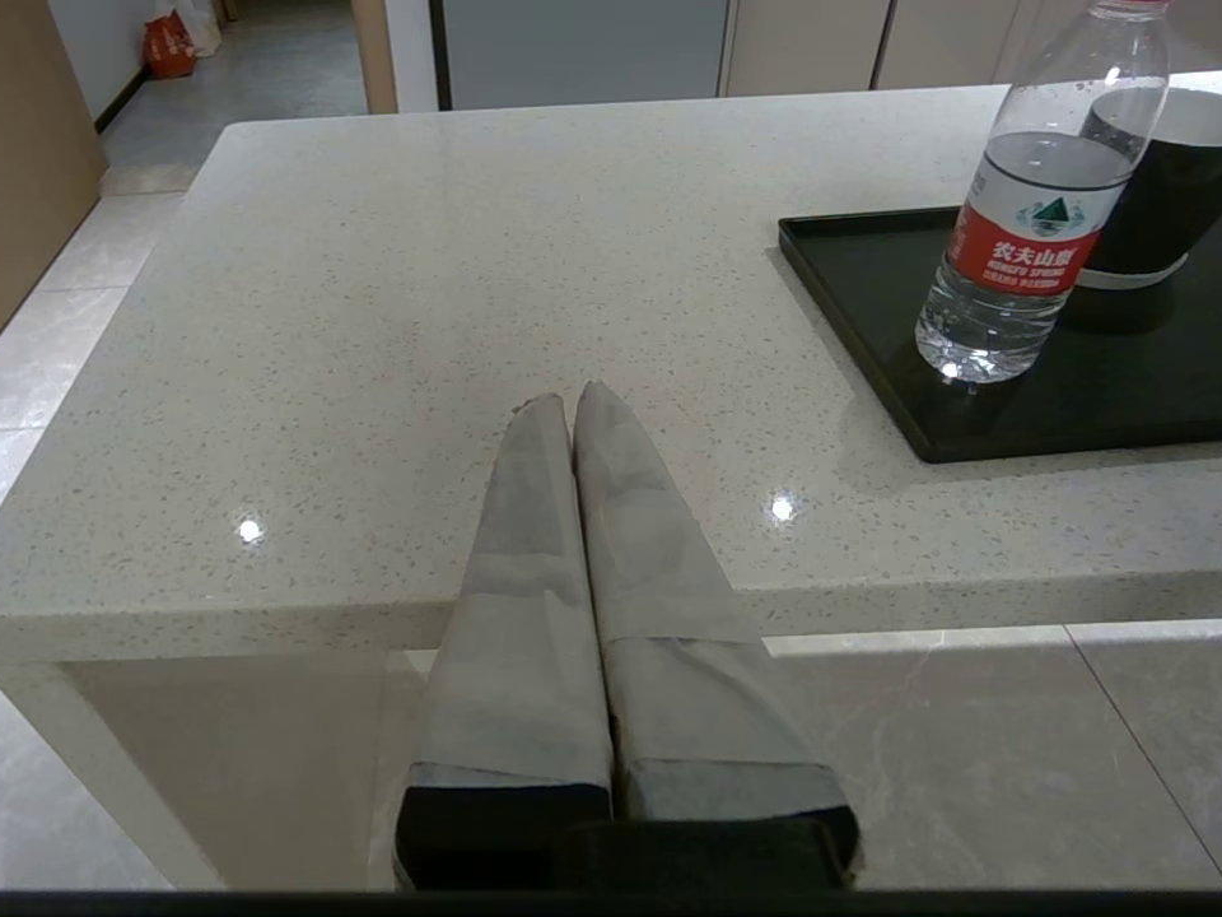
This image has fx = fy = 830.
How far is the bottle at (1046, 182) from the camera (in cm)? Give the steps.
Physical size: about 6.3 cm
Opposite edges: (985, 152), (1108, 214)
Apparent size = sqrt((1108 - 985)^2 + (214 - 152)^2) = 138 px
Depth = focal length * physical size / apparent size = 830 * 6.3 / 138 = 37.9 cm
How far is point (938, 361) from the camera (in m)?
0.463
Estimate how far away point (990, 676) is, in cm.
110.2
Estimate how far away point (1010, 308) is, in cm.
42.4
